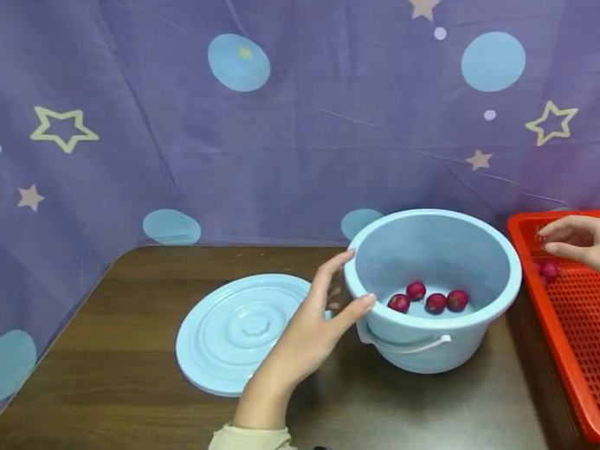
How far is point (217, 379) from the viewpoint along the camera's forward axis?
0.542m

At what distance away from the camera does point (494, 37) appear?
1.365ft

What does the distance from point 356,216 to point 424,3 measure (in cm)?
34.0

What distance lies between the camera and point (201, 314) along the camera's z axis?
59.6 cm

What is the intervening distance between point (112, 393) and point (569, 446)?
52.7cm

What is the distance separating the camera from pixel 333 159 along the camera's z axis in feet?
1.947

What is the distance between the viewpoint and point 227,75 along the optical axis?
0.536 m

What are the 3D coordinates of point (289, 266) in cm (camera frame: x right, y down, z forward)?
(-1.3, 7.3, 68.6)

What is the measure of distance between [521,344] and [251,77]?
509 mm

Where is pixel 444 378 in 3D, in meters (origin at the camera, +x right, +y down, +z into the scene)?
(0.176, 0.212, 0.485)

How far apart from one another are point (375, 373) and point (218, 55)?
18.24 inches

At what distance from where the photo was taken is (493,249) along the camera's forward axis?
44.3 centimetres

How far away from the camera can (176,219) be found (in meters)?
0.725

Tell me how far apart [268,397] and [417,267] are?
0.921 feet

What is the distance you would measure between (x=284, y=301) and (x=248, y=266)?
0.414 feet

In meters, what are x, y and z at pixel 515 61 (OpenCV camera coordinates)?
(0.240, -0.208, 0.425)

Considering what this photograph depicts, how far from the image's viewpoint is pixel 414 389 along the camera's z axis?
18.87 inches

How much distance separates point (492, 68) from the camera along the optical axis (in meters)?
0.437
